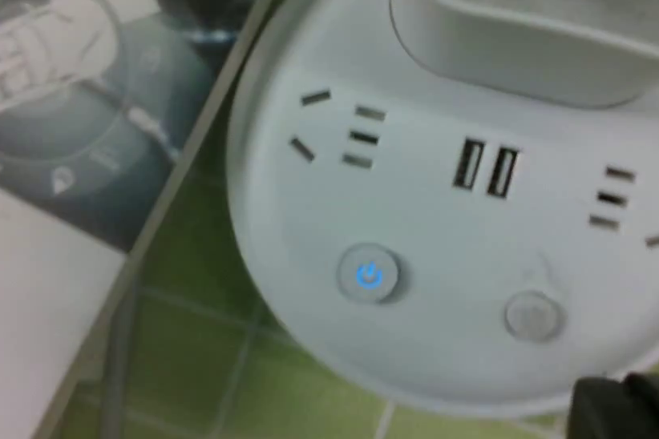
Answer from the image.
Operator: check: width of the unlit button at (x=533, y=316) < 3 cm? Reply YES or NO.
Robot: YES
